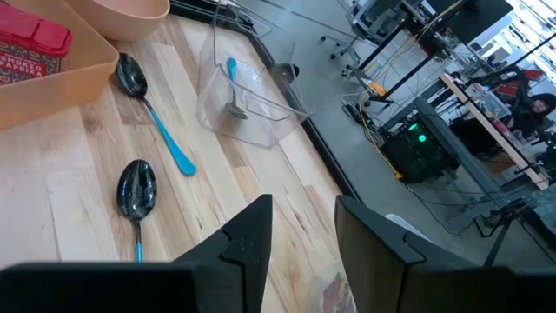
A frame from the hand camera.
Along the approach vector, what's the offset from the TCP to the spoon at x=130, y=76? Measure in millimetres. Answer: That'd be 315 millimetres.
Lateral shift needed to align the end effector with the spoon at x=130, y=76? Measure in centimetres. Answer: Looks like 21.9 centimetres left.
